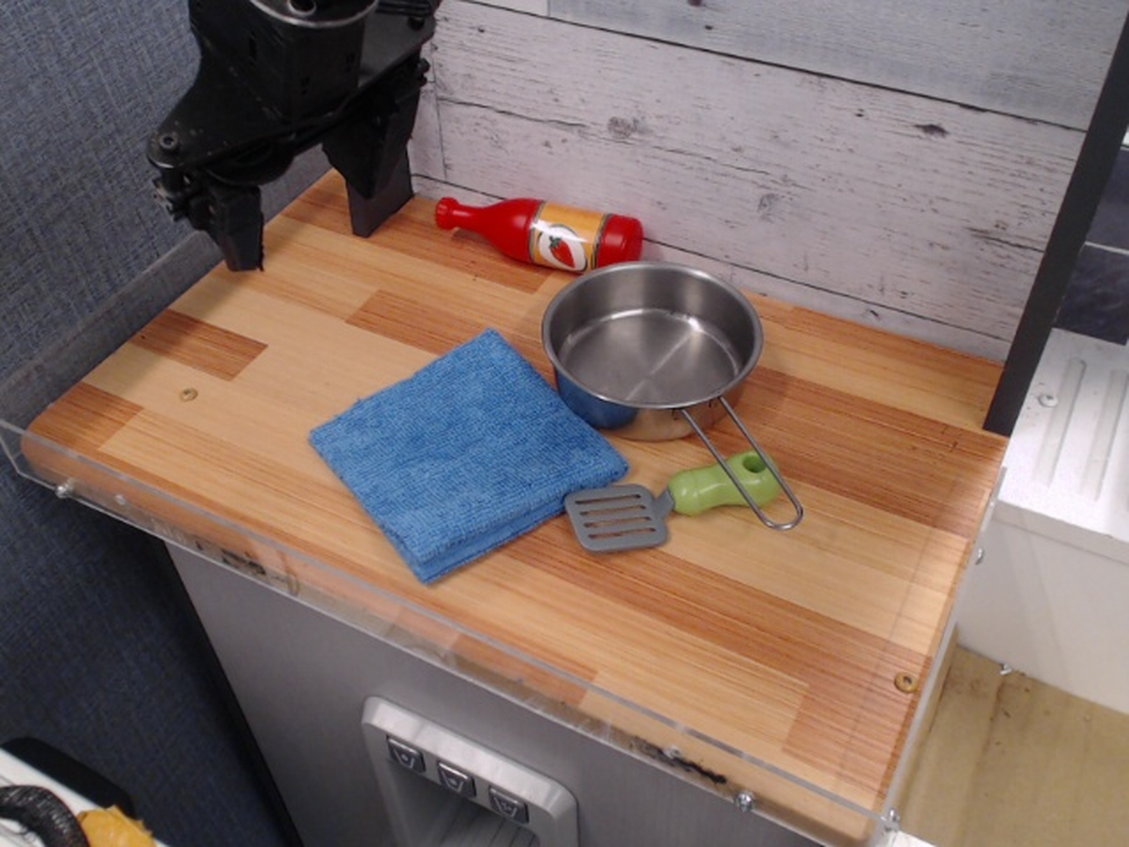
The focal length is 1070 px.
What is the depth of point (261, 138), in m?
0.312
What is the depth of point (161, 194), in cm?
31.9
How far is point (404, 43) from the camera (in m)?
0.338
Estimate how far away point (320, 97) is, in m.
0.315
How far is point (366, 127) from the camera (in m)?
0.369
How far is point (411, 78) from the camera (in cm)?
35.2
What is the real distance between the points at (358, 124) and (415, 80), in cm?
3.1
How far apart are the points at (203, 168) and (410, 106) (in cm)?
7.3
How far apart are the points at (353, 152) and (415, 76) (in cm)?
4.6
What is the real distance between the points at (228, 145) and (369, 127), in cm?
7.2
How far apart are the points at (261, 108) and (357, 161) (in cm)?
7.4
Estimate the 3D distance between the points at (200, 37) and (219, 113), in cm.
2.8
